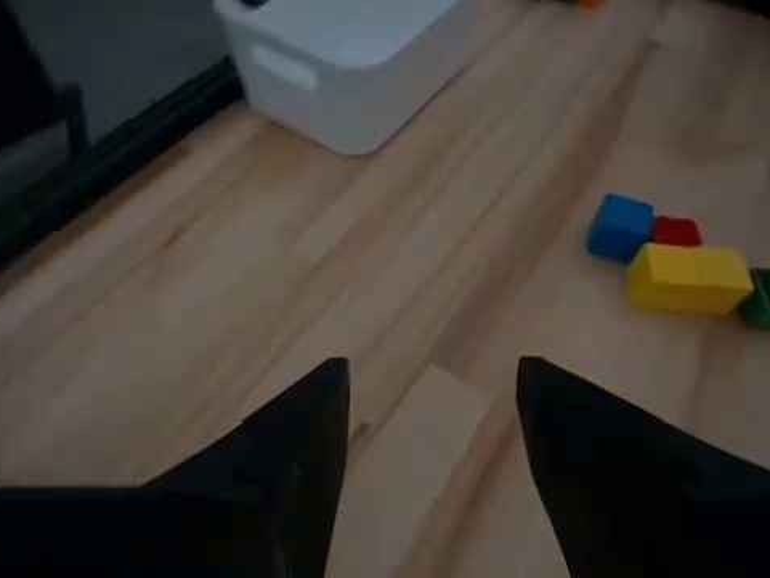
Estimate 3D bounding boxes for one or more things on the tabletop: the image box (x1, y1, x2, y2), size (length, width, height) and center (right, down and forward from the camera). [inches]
- yellow toy block: [627, 242, 701, 311], [1.5, 1.2, 1.2], [6.9, -0.2, 12.7] in
- yellow toy block: [695, 247, 754, 315], [1.2, 1.2, 1.2], [8.1, -0.1, 12.7] in
- blue toy block: [587, 193, 654, 265], [1.4, 1.3, 1.2], [6.1, -1.5, 13.6] in

